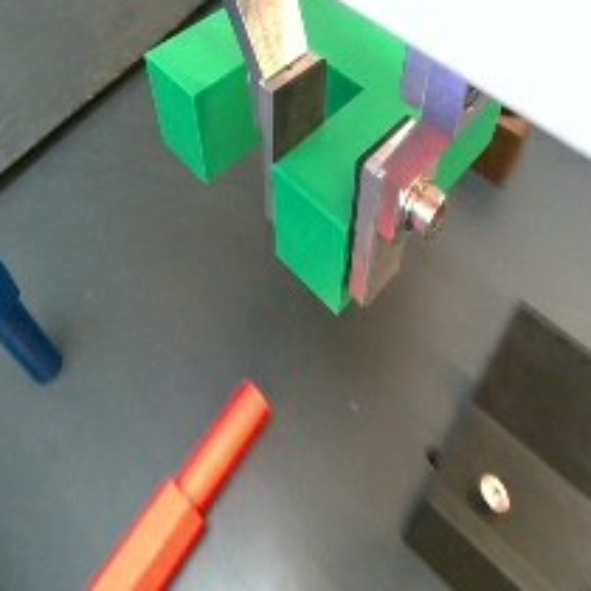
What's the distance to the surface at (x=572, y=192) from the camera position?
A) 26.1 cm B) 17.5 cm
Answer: A)
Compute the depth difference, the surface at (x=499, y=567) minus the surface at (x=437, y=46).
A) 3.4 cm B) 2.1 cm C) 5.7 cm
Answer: C)
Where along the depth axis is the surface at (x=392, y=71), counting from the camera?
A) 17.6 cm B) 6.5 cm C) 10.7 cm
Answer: A)
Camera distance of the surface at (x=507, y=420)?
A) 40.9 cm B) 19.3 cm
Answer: B)
